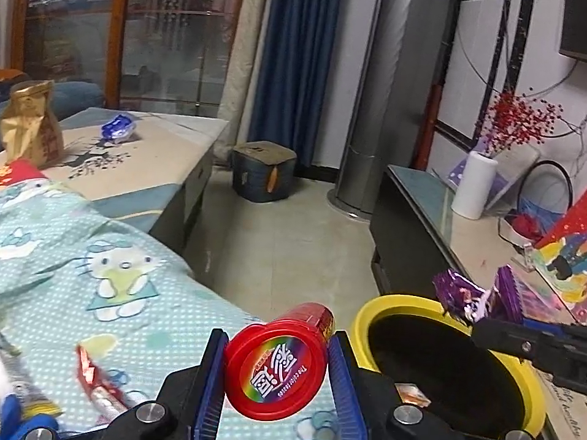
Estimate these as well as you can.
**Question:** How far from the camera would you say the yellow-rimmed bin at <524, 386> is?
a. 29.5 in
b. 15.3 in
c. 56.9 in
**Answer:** b. 15.3 in

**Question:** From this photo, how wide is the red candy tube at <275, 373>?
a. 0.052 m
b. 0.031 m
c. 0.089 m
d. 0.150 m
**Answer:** b. 0.031 m

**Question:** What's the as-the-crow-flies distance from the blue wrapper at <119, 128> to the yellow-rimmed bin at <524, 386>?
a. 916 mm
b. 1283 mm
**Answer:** b. 1283 mm

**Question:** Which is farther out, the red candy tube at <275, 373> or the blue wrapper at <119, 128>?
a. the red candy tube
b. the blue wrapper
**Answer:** b. the blue wrapper

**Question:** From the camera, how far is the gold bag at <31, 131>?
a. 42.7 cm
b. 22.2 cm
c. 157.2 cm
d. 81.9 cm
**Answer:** d. 81.9 cm

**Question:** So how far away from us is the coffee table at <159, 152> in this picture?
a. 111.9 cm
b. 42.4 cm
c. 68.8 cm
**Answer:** a. 111.9 cm

